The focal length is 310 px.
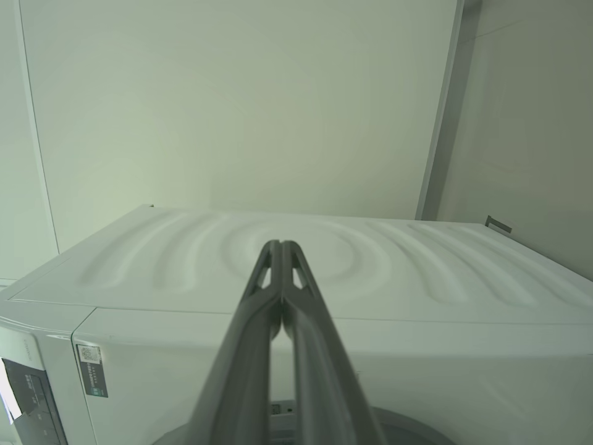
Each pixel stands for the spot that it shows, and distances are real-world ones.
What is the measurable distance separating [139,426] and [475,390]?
31.9 cm

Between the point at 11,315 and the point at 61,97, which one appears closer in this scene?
the point at 11,315

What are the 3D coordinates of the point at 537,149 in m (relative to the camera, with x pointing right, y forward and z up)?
(0.442, 0.591, 0.134)

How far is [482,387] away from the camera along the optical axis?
11.47 inches

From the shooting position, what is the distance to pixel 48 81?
67.4 cm

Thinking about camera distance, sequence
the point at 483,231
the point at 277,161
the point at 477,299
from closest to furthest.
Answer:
1. the point at 477,299
2. the point at 483,231
3. the point at 277,161

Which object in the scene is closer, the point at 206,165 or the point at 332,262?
the point at 332,262

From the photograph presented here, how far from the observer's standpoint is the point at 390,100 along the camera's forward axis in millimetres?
779

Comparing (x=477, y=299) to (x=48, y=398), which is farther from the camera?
(x=477, y=299)

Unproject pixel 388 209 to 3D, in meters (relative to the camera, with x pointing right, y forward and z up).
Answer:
(0.254, 0.881, 0.036)

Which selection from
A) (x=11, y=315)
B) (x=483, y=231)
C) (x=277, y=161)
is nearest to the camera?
(x=11, y=315)

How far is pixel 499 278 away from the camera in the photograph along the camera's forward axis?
458 mm

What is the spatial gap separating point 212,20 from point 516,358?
2.644 ft

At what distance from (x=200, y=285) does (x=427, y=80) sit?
2.408ft

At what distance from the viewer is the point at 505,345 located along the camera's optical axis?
31.5cm

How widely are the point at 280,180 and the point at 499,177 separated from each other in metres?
0.493

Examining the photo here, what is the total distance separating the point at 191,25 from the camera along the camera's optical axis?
67.5 centimetres

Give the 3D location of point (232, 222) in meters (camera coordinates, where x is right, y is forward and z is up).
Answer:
(-0.123, 0.577, 0.000)

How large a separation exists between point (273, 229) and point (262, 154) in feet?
0.997

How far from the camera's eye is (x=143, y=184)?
78.6 centimetres

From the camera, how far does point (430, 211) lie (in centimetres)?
91.6

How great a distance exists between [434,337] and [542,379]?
3.94 inches

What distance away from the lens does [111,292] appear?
32.4 cm
